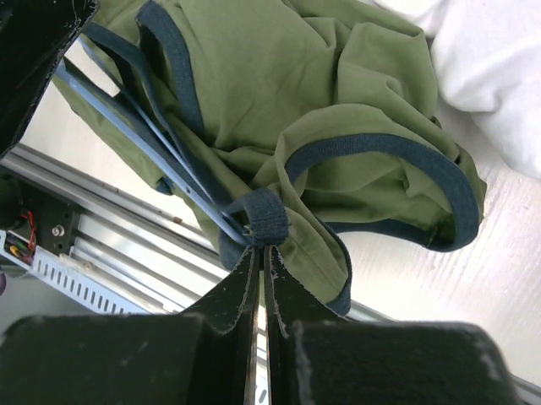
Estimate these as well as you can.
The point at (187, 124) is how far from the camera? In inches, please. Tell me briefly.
The camera is 10.3 inches from the point at (187, 124).
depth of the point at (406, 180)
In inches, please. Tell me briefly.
Approximately 9.1 inches.
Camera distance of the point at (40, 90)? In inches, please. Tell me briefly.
The point at (40, 90) sits about 5.3 inches away.
